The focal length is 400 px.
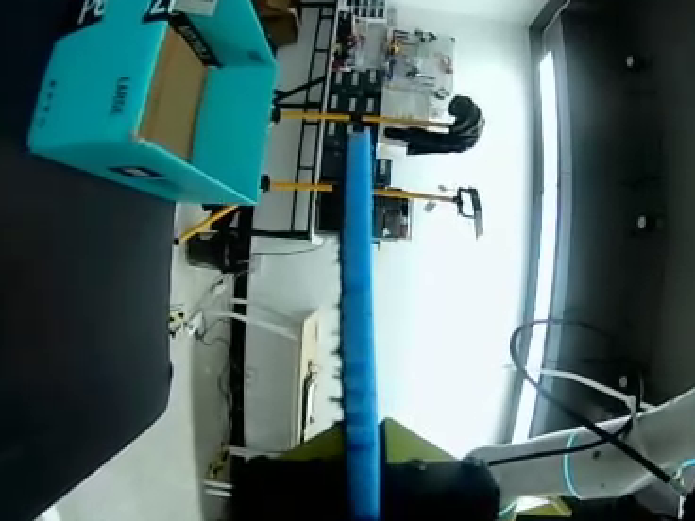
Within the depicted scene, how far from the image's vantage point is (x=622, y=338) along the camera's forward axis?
9.290 feet

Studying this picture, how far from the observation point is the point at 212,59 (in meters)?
0.659

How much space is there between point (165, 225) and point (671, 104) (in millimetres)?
3595

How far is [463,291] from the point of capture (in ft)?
10.317

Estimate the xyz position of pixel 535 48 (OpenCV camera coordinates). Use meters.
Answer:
(1.794, -2.098, 3.164)

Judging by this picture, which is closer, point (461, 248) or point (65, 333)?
point (65, 333)

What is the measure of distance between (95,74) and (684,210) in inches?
135.08

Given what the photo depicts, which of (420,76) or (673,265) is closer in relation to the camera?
(673,265)

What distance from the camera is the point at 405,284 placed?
313.5 cm

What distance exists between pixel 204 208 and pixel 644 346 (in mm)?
3592

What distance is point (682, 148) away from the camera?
7.248 ft

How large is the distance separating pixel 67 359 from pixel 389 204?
100.96 inches

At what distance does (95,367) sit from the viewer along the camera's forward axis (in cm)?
45.2

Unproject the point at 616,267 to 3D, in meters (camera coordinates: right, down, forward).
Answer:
(2.293, 0.031, 2.844)

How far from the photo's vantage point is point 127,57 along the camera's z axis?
0.950ft

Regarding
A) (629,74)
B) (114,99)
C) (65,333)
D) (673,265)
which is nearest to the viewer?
(114,99)

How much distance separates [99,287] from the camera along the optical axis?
464 mm
